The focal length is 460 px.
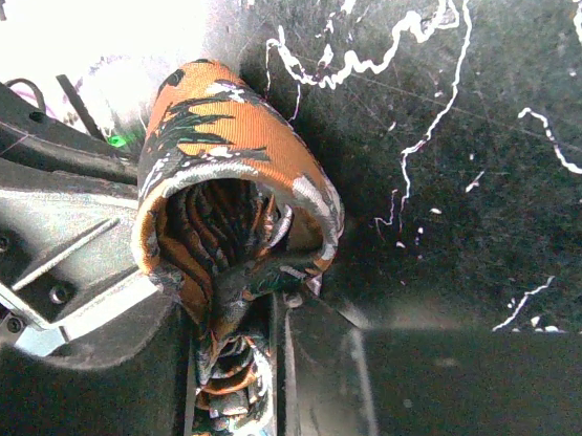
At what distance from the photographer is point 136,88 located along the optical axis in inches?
9.05

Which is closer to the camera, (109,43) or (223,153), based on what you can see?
(223,153)

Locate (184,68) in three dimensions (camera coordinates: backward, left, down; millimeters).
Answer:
(-136, 33, -46)

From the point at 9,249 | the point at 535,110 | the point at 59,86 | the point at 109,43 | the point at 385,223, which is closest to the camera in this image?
the point at 535,110

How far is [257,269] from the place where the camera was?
113mm

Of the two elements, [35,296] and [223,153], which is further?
[35,296]

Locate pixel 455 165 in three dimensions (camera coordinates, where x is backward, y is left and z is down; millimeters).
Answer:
(-90, -32, -10)

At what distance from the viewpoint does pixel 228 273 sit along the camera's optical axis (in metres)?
0.117

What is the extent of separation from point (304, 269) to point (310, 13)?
0.197 ft

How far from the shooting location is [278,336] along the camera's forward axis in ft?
0.326

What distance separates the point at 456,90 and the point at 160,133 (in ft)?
0.221

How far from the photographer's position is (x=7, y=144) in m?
0.159

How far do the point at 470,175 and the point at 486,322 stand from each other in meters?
0.034

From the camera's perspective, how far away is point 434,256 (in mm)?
105

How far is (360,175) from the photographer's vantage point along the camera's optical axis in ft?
0.377

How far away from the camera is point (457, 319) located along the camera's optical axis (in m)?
0.108

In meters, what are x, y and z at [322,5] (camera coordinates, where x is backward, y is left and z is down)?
(-0.100, -0.007, -0.047)

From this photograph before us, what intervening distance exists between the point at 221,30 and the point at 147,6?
0.059 meters

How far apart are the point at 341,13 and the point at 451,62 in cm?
2.9

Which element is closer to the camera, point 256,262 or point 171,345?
point 171,345

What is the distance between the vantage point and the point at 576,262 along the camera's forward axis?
7.9 centimetres

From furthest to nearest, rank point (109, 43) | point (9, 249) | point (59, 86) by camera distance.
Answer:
point (59, 86) > point (109, 43) > point (9, 249)

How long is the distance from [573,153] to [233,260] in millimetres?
79
